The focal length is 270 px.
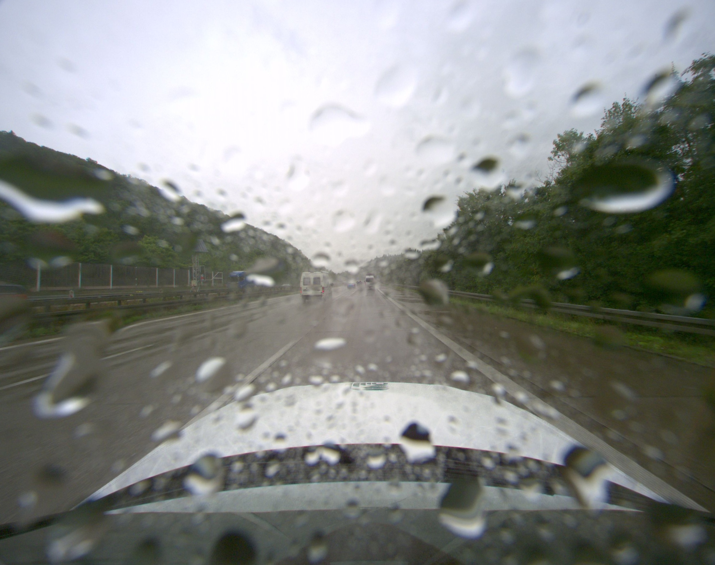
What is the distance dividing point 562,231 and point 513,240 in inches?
223

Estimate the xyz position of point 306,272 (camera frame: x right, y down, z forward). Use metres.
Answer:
(-4.23, -0.60, 20.28)

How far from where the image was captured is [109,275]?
37261mm

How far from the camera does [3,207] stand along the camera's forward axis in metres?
28.8

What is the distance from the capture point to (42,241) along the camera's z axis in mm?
29435

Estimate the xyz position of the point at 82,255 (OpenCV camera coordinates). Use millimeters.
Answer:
(-37272, -3357, 35622)

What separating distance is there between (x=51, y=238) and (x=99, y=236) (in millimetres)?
5077

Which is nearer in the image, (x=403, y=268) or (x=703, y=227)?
(x=703, y=227)

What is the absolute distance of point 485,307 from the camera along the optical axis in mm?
13212

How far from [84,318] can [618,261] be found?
20622 millimetres

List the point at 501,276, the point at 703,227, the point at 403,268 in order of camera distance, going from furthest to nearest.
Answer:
the point at 403,268 → the point at 501,276 → the point at 703,227

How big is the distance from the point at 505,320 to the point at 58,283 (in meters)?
46.3

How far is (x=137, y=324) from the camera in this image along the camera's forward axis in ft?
38.9

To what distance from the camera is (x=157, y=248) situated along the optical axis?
4999 centimetres

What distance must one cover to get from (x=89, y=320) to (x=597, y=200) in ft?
68.8

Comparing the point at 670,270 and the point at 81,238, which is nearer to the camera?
the point at 670,270

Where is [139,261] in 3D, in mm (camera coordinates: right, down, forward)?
(-34992, -3024, 42029)

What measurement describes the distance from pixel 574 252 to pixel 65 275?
49538 mm

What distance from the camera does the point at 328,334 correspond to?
812 cm

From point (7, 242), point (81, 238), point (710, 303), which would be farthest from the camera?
point (81, 238)

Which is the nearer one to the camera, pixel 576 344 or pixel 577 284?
pixel 576 344

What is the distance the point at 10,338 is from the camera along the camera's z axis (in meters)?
7.95

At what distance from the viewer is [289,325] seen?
10164 millimetres
